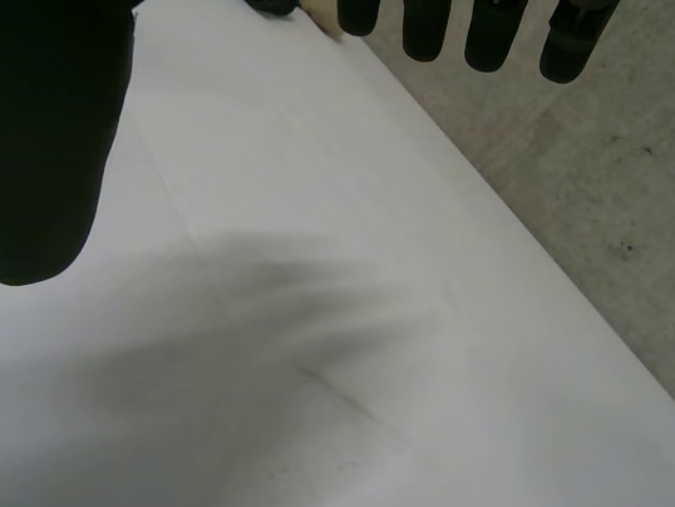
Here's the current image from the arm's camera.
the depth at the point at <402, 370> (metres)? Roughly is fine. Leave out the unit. 0.26
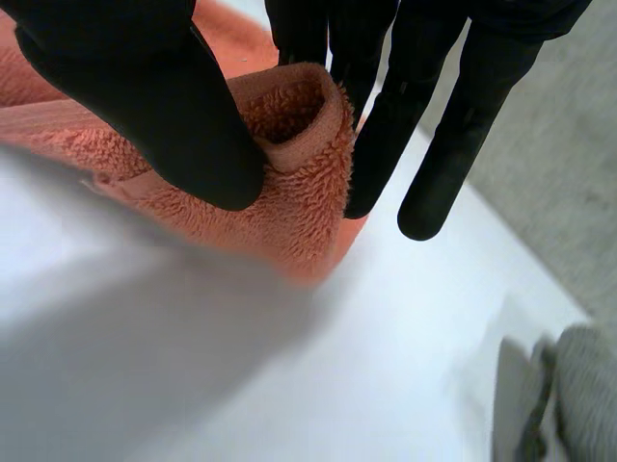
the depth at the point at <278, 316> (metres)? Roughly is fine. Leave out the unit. 0.20
